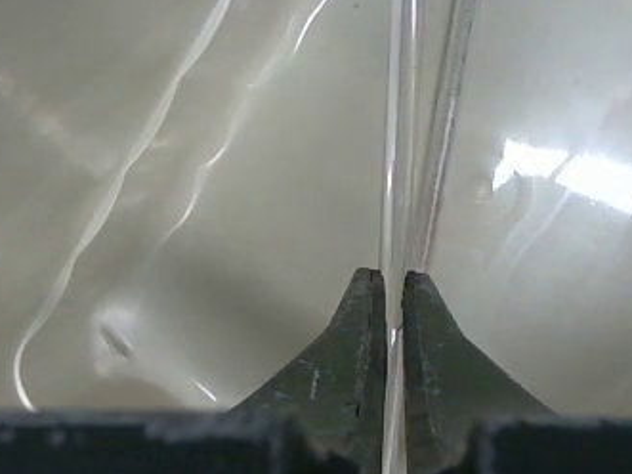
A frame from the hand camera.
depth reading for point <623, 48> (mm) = 219
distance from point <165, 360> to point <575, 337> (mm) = 141
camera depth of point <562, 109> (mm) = 227
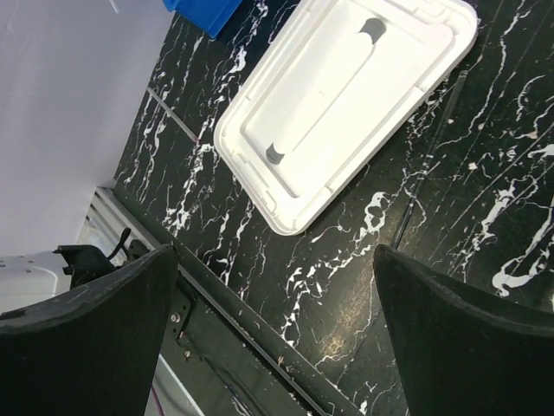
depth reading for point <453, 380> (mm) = 83
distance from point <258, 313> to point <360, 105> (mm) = 275
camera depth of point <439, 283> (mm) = 98
